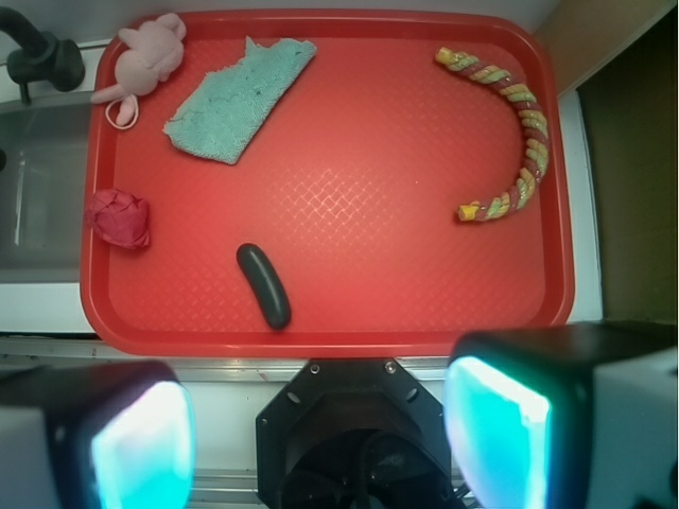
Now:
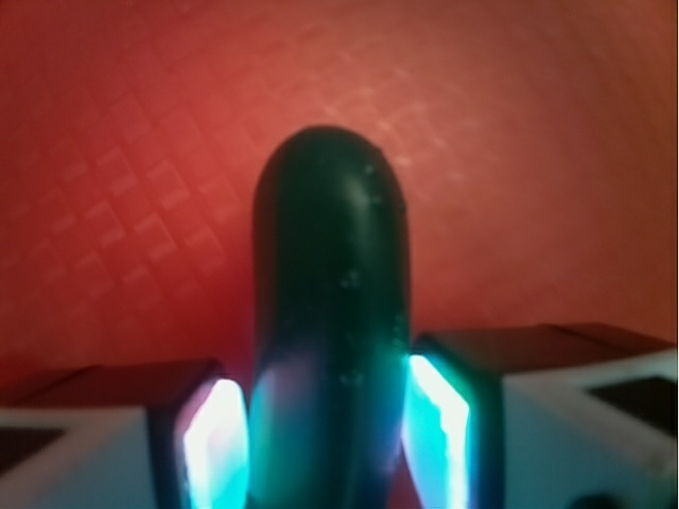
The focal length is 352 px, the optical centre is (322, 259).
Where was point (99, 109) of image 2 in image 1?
[190, 264]
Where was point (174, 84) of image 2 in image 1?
[208, 253]
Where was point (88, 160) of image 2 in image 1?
[191, 278]
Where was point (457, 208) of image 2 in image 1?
[289, 262]
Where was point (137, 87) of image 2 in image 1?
[199, 256]
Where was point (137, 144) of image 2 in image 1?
[203, 270]
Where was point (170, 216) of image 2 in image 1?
[217, 286]
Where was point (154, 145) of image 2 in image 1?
[208, 270]
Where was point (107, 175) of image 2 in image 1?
[197, 280]
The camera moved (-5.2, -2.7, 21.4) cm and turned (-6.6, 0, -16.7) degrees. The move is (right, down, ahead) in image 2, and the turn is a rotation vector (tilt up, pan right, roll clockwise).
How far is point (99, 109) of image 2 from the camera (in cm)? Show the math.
Same point in image 1: (190, 264)
Lens distortion: too large to triangulate
Depth ≈ 7.4 cm
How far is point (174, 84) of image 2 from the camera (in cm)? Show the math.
Same point in image 1: (208, 253)
Lens distortion: small
Without the rotation = (208, 253) rotated by (6.6, 0, 16.7) degrees = (219, 180)
Disparity in y = 180 - 84 = 96 px
Pixels from centre = 180 - 259 = -79 px
Depth = (focal length · move down - pixels from centre · move ahead) / disparity = (352 · (-2.7) - (-79) · 21.4) / 96 = (-950.4 - (-1690.6)) / 96 = 740.2 / 96 = 7.7 cm
